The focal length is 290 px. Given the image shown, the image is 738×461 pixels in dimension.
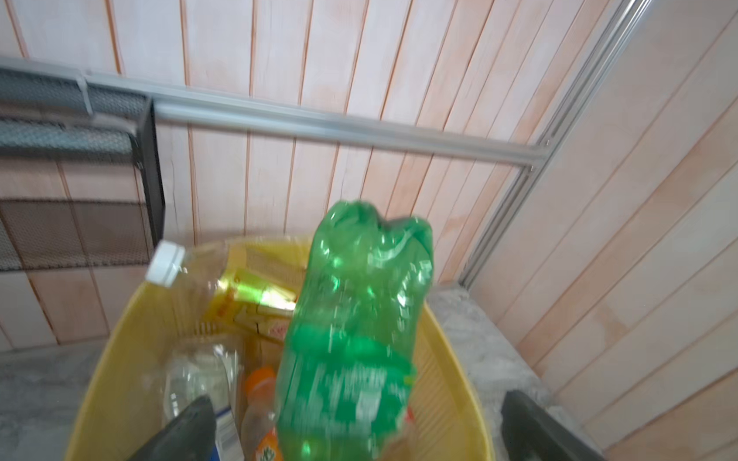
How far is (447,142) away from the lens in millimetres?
542

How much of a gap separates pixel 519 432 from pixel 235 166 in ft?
1.485

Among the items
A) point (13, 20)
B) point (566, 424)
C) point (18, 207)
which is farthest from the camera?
point (566, 424)

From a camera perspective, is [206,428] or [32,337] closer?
[206,428]

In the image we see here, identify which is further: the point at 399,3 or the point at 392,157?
the point at 392,157

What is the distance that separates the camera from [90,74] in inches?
11.82

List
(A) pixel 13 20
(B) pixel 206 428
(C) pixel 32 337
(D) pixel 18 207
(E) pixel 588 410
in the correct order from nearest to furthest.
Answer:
(B) pixel 206 428, (A) pixel 13 20, (D) pixel 18 207, (C) pixel 32 337, (E) pixel 588 410

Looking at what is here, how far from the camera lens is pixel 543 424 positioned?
2.99 inches

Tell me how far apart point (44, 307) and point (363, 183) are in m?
0.525

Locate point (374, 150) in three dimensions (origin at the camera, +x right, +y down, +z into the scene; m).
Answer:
(0.008, -0.132, 0.532)

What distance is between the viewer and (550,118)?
66.4 cm

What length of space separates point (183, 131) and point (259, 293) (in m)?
0.273

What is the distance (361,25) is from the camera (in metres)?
0.414

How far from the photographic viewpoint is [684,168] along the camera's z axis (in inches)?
20.50

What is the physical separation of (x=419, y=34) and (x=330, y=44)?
140 millimetres

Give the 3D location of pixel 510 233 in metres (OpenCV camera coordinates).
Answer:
(0.371, 0.009, 0.786)

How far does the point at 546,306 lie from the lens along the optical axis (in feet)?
2.351

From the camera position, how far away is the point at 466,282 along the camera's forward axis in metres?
0.883

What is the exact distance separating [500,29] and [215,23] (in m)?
0.434

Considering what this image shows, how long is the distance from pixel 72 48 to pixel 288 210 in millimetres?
309

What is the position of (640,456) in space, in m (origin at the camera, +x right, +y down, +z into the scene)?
(0.530, 0.412, 0.573)

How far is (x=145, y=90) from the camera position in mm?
312
